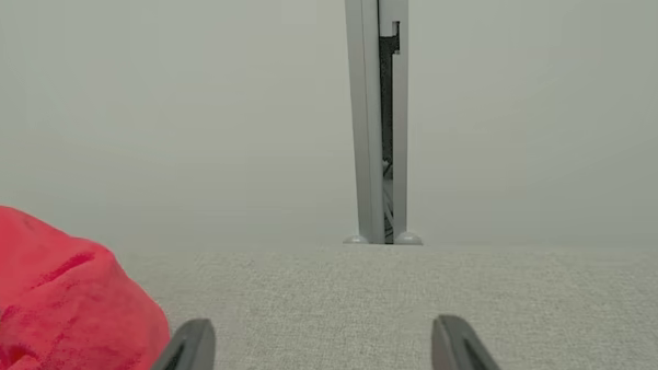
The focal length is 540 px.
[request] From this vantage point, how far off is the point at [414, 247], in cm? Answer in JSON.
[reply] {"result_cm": 43.6}
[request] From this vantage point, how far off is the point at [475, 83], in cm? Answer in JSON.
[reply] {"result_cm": 67.2}
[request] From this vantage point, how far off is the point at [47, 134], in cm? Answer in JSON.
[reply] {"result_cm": 77.2}
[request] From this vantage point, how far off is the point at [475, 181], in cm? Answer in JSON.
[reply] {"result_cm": 71.2}
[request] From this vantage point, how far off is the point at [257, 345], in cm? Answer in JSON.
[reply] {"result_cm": 29.8}
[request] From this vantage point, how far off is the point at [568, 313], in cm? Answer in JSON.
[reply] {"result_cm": 31.8}
